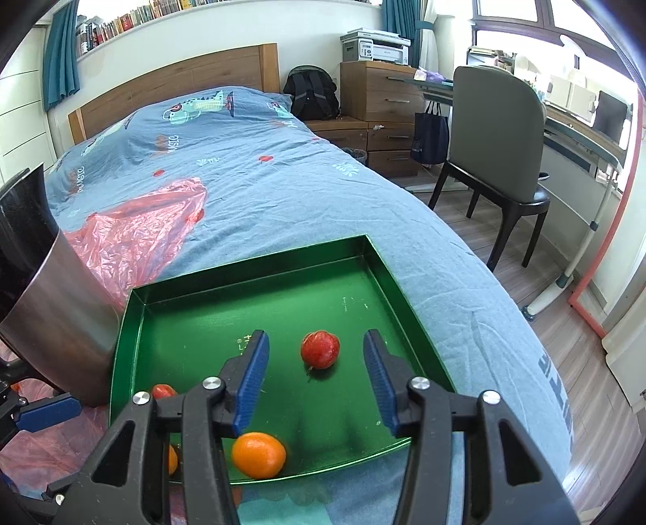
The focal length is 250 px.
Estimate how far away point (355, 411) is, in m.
0.18
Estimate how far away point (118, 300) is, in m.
0.25
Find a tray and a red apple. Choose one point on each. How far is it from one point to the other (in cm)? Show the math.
Tray: pixel (182, 325), depth ≈ 24.4 cm
Red apple: pixel (319, 347), depth ≈ 19.5 cm
Difference across the image ≈ 15.1 cm
Depth difference = 24.4 - 19.5 = 4.9 cm
Straight-line distance = sqrt(difference across the image^2 + depth difference^2) = sqrt(15.1^2 + 4.9^2) = 15.9 cm
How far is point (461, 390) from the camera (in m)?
0.17
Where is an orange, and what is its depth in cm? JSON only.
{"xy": [259, 454], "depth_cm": 13.1}
